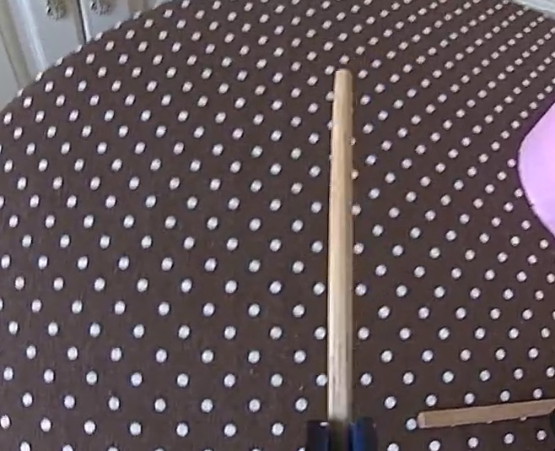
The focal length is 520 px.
**Say how far the spot at pixel (56, 152) is from the spot at pixel (432, 431). In metres, please. Digits only.**
0.188

**Can you measure the spot at pixel (496, 181) to the spot at pixel (316, 160), in metres? Digits only.**
0.086

**Work out how far the spot at pixel (56, 152) is from the camera's viewpoint. In metres, please. Digits only.**
0.206

**Of the spot at pixel (432, 431) and the spot at pixel (316, 160), which lies nearer to the camera?**
spot at pixel (432, 431)

